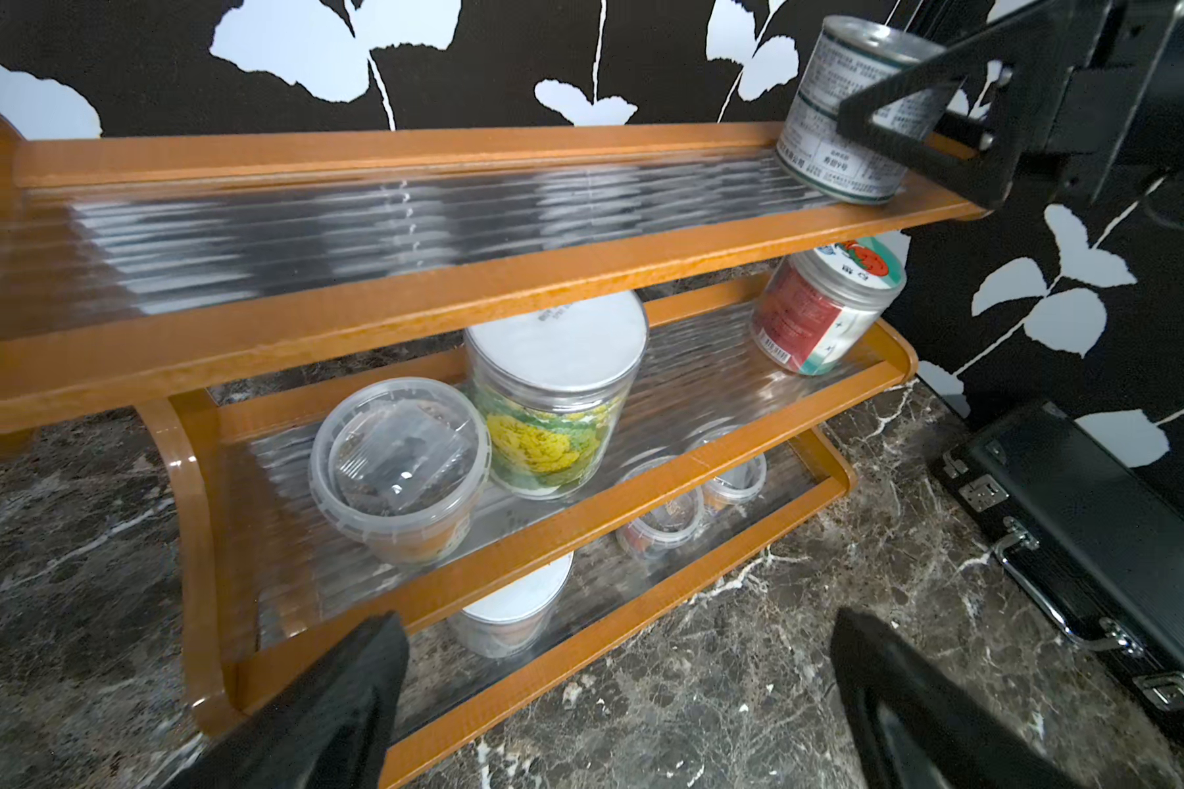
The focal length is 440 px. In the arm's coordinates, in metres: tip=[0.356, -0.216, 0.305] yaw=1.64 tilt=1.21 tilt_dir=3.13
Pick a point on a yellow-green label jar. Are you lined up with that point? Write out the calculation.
Yellow-green label jar: at (553, 409)
Where the gripper would land if it went straight down: (532, 752)
Gap right in the image: about -0.019 m (measured in the arm's xy plane; from this camera angle, the point appears right of the landing spot)
Gap up in the image: about 0.091 m
Image right, in the arm's axes = (cos(yaw), sin(yaw)) = (cos(1.64), sin(1.64)) = (-0.069, 0.998)
Image up, in the arm's axes = (-sin(yaw), cos(yaw)) = (-0.998, -0.069)
Move = gap right * image right + gap up * image up = -0.019 * (-0.069, 0.998) + 0.091 * (-0.998, -0.069) = (-0.090, -0.025) m
Target = tip + move = (0.356, -0.216) + (-0.090, -0.025) = (0.266, -0.241) m
Length of the move = sqrt((-0.090)^2 + (-0.025)^2) = 0.093 m
Lined up (within 0.02 m)? 0.093 >= 0.02, so no
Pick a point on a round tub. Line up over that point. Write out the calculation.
Round tub: at (403, 464)
Where the gripper would land if it went straight down: (532, 752)
Gap right in the image: about -0.077 m
Gap up in the image: about 0.073 m
Image right, in the arm's axes = (cos(yaw), sin(yaw)) = (cos(1.64), sin(1.64)) = (-0.069, 0.998)
Image up, in the arm's axes = (-sin(yaw), cos(yaw)) = (-0.998, -0.069)
Move = gap right * image right + gap up * image up = -0.077 * (-0.069, 0.998) + 0.073 * (-0.998, -0.069) = (-0.068, -0.082) m
Target = tip + move = (0.356, -0.216) + (-0.068, -0.082) = (0.288, -0.298) m
Length of the move = sqrt((-0.068)^2 + (-0.082)^2) = 0.107 m
Lined up before the move (within 0.02 m)? 0.107 >= 0.02, so no
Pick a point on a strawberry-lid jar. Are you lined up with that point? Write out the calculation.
Strawberry-lid jar: at (819, 314)
Where the gripper would land if it went straight down: (532, 752)
Gap right in the image: about 0.164 m
Gap up in the image: about 0.222 m
Image right, in the arm's axes = (cos(yaw), sin(yaw)) = (cos(1.64), sin(1.64)) = (-0.069, 0.998)
Image up, in the arm's axes = (-sin(yaw), cos(yaw)) = (-0.998, -0.069)
Move = gap right * image right + gap up * image up = 0.164 * (-0.069, 0.998) + 0.222 * (-0.998, -0.069) = (-0.233, 0.148) m
Target = tip + move = (0.356, -0.216) + (-0.233, 0.148) = (0.123, -0.068) m
Length of the move = sqrt((-0.233)^2 + 0.148^2) = 0.276 m
Lined up (within 0.02 m)? 0.276 >= 0.02, so no
